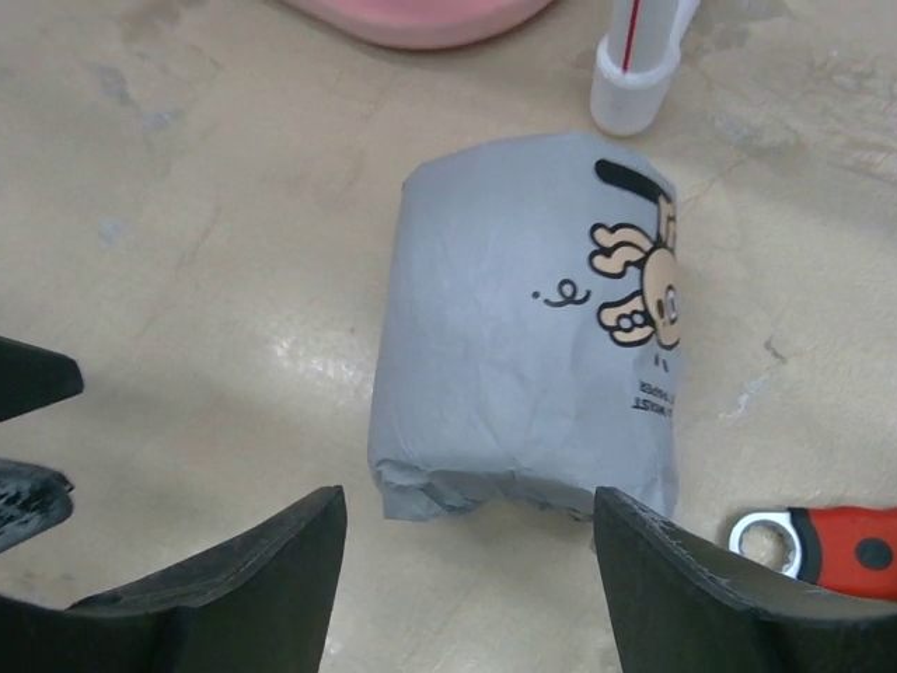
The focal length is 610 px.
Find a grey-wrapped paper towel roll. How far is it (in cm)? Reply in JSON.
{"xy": [527, 382], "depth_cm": 18.4}
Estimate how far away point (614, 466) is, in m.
0.18
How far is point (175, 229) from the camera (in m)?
0.32
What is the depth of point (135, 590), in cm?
7.7
